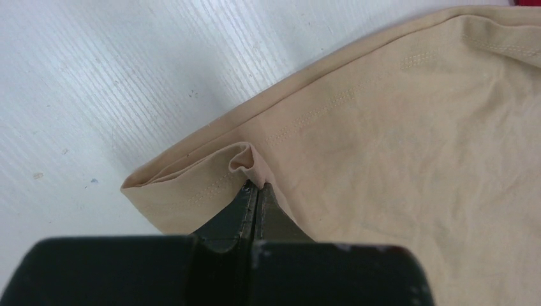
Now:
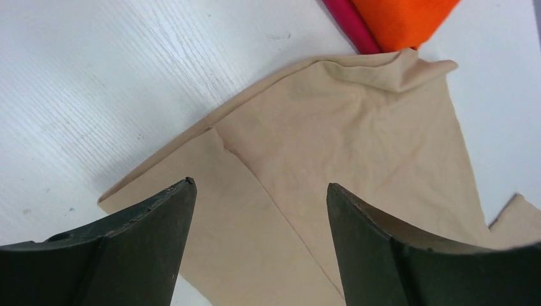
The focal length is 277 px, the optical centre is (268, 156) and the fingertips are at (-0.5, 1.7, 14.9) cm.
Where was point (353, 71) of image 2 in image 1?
[513, 34]
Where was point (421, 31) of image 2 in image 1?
out of view
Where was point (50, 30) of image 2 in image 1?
out of view
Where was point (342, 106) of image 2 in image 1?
[468, 90]
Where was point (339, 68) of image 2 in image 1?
[492, 28]
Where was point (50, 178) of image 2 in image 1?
[69, 135]
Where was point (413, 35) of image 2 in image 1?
out of view
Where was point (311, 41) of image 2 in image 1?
out of view
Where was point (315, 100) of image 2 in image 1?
[434, 75]
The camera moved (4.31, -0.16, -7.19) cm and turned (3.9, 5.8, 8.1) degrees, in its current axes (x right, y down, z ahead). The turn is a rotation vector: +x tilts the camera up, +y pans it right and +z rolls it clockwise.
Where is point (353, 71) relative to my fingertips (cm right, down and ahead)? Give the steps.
Match in image 1: (513, 34)
Lens distortion: small
With the camera's turn undone = (513, 34) rotated by (-3.9, -5.8, -8.1) degrees = (445, 36)
Shift in x = 445 − 353 = 92 px
Pixels from centre = 445 − 268 = 177 px
Depth = (focal length × move right − pixels from centre × move ahead) / shift = (277 × 4.31 − 177 × (-7.19)) / 92 = (1193.87 − (-1272.63)) / 92 = 2466.5 / 92 = 26.8 cm
Right of the camera = (x − centre x) × depth / focal length = (353 − 268) × 26.8 / 277 = 8.2 cm
Down from the camera = (y − centre y) × depth / focal length = (71 − 156) × 26.8 / 277 = -8.2 cm
Offset = (right, down, depth) − fingertips = (8.2, -8.2, 26.8) − (-0.5, 1.7, 14.9) = (8.7, -9.9, 11.9) cm
Would closing now pinch that exact spot? no
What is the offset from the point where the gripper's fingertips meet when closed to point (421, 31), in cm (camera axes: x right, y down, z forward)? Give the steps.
Match in image 1: out of view, so can't triangulate
Depth ≈ 25.1 cm
Right of the camera ≈ 14.0 cm
Down from the camera ≈ -11.5 cm
Offset = (right, down, depth) − fingertips = (14.0, -11.5, 25.1) − (-0.5, 1.7, 14.9) = (14.5, -13.2, 10.2) cm
Would closing now pinch that exact spot? no
